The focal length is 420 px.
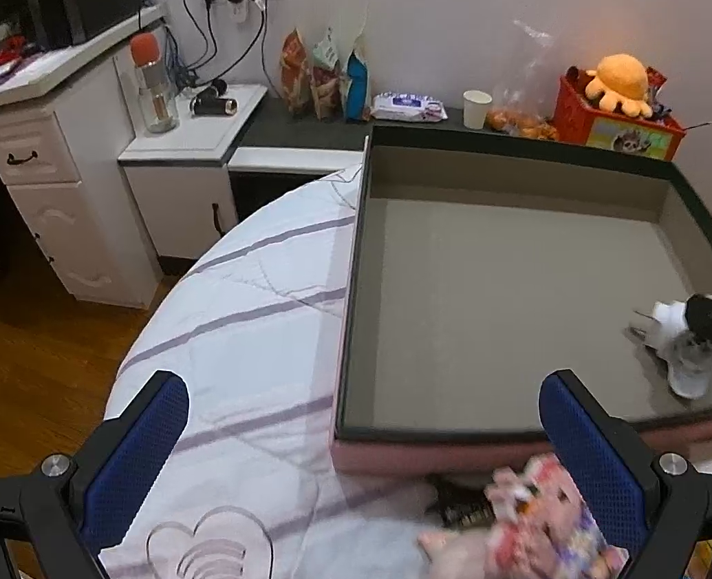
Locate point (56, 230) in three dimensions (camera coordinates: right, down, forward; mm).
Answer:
(-790, -137, 906)

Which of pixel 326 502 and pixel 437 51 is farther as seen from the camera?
pixel 437 51

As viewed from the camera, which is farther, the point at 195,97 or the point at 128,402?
the point at 195,97

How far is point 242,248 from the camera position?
0.30m

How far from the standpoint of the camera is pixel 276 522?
0.597 feet

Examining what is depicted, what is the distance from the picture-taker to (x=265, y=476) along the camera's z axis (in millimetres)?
197

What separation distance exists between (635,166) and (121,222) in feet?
3.58

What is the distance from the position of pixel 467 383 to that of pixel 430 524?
3.25 inches

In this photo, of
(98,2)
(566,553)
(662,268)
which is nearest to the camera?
(566,553)

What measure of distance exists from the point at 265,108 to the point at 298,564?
114.0 centimetres

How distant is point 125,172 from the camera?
932mm

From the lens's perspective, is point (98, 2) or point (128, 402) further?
point (98, 2)

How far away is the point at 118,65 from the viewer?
0.81 metres

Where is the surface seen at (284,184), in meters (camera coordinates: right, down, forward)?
(-0.166, -0.242, 0.951)

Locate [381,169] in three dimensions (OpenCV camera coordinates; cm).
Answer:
(2.0, -9.5, 32.5)

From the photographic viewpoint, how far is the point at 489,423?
0.701 ft

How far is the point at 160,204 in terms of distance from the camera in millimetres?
1014

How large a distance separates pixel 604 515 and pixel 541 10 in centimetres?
116.9

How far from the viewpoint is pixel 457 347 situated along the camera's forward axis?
0.807 feet

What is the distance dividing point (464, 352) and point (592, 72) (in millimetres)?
1040

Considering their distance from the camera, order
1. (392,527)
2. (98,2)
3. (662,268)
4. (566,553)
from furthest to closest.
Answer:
(98,2) > (662,268) > (392,527) > (566,553)

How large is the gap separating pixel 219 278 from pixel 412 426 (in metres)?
0.16

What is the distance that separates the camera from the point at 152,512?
178 mm
